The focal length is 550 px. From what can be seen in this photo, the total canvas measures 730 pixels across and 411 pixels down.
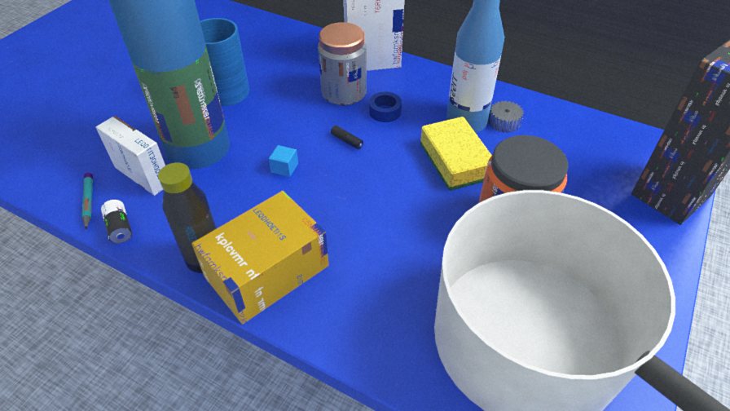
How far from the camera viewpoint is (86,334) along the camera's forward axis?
141.0cm

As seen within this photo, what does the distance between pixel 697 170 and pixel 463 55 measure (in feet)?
0.995

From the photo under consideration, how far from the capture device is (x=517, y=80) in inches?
39.75

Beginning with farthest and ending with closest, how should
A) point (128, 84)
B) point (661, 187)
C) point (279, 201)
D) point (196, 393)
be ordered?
point (196, 393)
point (128, 84)
point (661, 187)
point (279, 201)

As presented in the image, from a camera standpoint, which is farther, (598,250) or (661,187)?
(661,187)

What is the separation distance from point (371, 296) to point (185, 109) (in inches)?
12.60

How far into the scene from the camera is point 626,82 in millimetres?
912

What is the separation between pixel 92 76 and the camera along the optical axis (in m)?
0.887

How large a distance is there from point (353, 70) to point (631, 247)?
0.440 metres

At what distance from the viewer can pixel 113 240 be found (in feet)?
2.134

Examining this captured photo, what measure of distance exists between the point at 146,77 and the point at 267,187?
0.195 meters

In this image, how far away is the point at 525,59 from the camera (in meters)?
0.974

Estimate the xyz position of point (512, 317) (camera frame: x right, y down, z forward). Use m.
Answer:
(0.157, 0.119, 0.586)

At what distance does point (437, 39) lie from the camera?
1036mm

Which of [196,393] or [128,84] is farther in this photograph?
[196,393]

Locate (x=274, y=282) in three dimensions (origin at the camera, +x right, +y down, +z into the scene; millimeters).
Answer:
(-95, 81, 580)

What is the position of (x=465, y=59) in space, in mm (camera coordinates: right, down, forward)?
(129, -187, 706)

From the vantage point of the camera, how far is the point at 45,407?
1286mm

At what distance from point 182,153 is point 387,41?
359 mm

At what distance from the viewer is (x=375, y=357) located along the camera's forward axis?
560 millimetres

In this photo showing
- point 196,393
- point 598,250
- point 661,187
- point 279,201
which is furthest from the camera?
point 196,393

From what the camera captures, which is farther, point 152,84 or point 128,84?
point 128,84

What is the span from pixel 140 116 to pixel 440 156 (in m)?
0.449
